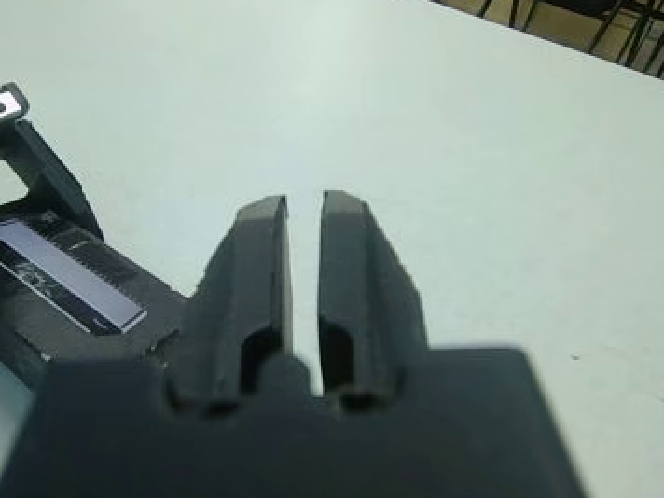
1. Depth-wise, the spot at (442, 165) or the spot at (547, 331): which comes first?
It looks like the spot at (547, 331) is nearer.
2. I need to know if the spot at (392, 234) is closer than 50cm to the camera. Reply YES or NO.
YES
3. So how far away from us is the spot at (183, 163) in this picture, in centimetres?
Roughly 29.4cm from the viewpoint.
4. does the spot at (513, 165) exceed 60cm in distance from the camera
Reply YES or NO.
NO
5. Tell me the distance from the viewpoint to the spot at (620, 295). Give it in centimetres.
About 26.6cm.
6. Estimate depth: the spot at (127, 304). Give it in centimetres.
Somewhere near 19.1cm.
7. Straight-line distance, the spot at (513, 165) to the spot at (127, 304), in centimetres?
Roughly 24.5cm in a straight line.
